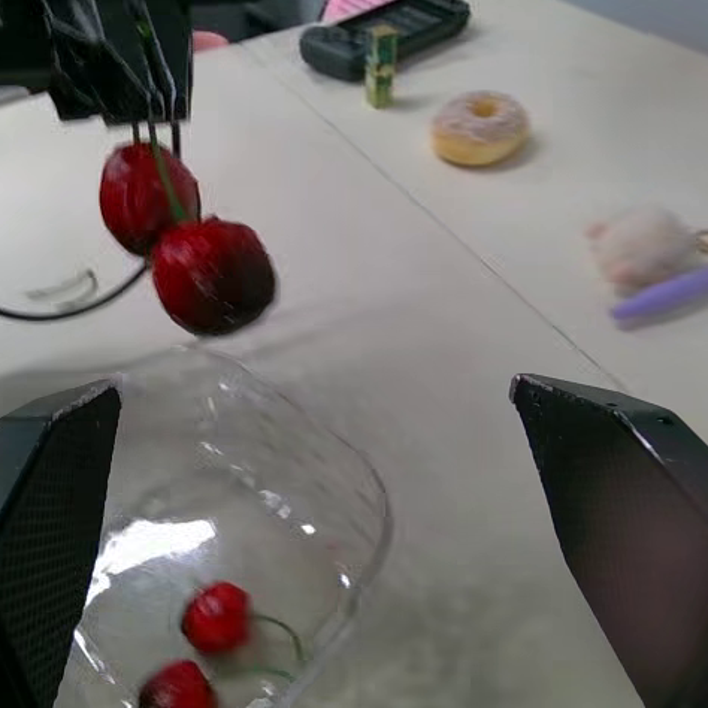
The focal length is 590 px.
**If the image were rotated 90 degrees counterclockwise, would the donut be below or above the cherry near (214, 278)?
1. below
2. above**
2

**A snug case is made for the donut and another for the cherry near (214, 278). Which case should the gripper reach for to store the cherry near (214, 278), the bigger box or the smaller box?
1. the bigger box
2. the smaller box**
2

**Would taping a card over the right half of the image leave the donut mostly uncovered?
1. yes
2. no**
2

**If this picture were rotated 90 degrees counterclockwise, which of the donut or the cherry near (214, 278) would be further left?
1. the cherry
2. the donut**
2

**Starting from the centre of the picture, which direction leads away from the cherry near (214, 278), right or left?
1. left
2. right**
2

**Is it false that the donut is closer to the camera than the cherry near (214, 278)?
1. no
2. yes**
2

